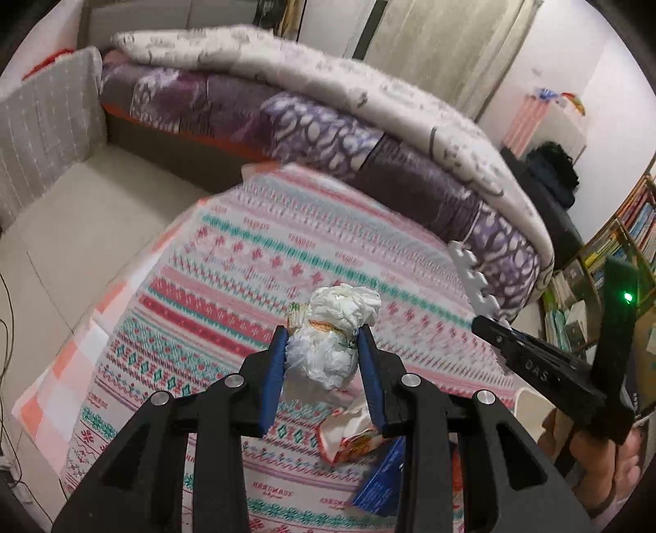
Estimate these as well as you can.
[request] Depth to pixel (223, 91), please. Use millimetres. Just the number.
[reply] 486
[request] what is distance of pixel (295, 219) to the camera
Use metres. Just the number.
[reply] 0.382
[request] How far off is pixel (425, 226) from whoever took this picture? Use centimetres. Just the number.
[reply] 49.0
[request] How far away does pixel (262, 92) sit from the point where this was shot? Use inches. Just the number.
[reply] 19.6
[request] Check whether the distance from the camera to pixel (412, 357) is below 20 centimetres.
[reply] no
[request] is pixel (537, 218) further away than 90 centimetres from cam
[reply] no
